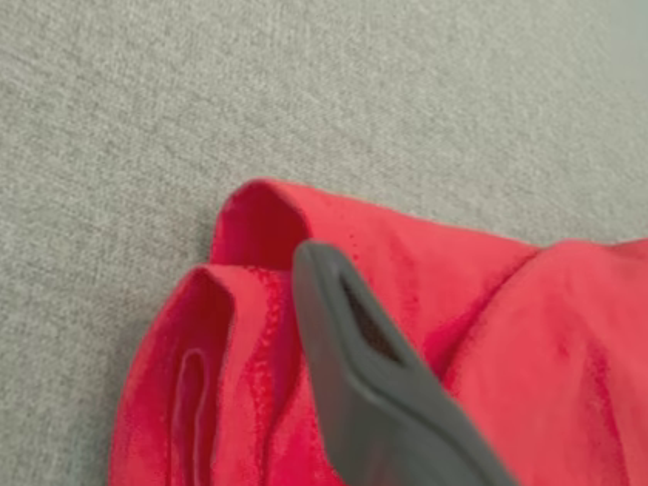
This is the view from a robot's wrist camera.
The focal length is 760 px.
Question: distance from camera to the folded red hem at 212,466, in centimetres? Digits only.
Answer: 13.4

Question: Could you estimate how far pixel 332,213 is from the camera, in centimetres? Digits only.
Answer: 16.0

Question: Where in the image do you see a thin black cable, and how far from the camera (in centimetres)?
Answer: Not in frame

